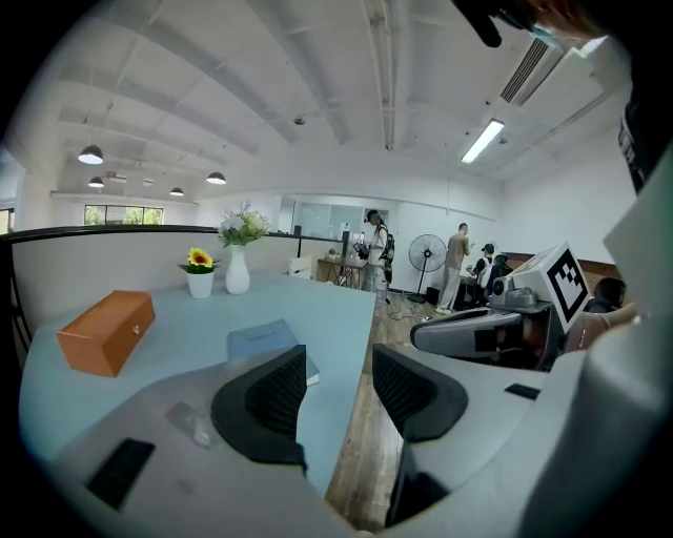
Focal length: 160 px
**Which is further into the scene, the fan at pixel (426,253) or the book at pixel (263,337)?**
The more distant is the fan.

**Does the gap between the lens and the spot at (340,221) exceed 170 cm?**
yes

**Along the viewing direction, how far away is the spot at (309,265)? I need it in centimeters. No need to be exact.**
It's 150 cm away.

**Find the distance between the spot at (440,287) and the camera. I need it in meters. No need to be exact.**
The depth is 3.21 m.

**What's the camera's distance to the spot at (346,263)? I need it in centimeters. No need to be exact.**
Somewhere near 223 cm.

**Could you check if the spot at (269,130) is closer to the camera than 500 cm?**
yes

